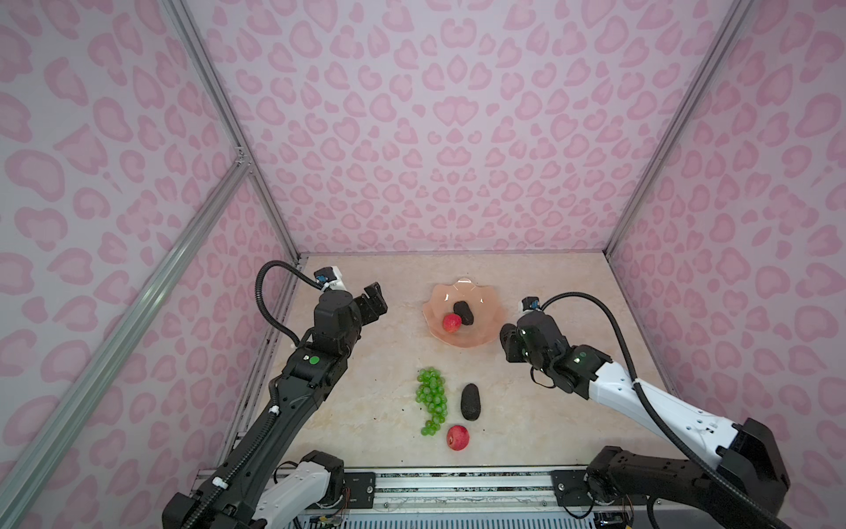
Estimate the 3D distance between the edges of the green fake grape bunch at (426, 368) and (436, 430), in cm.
15.5
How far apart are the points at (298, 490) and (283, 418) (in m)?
0.18
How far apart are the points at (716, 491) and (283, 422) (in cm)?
57.7
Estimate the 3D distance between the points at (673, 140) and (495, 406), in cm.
87.3
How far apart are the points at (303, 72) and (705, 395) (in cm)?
130.5
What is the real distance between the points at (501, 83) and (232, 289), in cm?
91.1
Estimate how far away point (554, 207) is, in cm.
112.0
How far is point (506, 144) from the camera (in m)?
0.95
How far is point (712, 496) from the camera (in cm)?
43.0
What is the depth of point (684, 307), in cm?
92.0
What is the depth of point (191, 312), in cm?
76.7
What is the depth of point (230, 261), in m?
0.91
